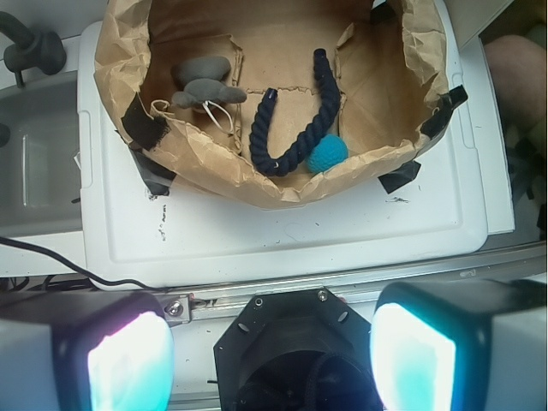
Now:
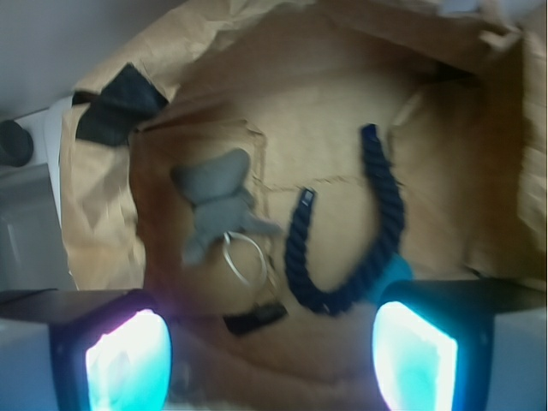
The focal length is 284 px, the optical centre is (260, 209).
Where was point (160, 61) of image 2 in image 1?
out of view
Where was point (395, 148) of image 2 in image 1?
[338, 65]
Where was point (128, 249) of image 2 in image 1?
[140, 56]
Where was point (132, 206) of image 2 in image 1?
[146, 33]
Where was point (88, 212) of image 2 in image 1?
[119, 26]
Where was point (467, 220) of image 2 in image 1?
[393, 121]
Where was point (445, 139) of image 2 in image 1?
[376, 64]
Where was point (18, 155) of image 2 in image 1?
[54, 60]
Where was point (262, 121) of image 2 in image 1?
[243, 44]
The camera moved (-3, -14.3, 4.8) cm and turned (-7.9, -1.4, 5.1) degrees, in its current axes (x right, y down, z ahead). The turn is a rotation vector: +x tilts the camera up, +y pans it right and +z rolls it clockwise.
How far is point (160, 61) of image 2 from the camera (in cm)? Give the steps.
In image 1: out of view, so can't triangulate
Estimated depth ≈ 11.2 cm
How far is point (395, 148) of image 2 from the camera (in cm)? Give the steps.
In image 1: (338, 65)
Lens distortion: small
Without the rotation = (338, 65) rotated by (7.9, 1.4, -5.1) degrees = (337, 3)
Parallax in y = 3 − 148 = -145 px
Pixels from centre = 3 − 209 = -206 px
Depth = (focal length × move down − pixels from centre × move ahead) / parallax = (284 × (-14.3) − (-206) × 4.8) / (-145) = (-4061.2 − (-988.8)) / (-145) = -3072.4 / (-145) = 21.2 cm
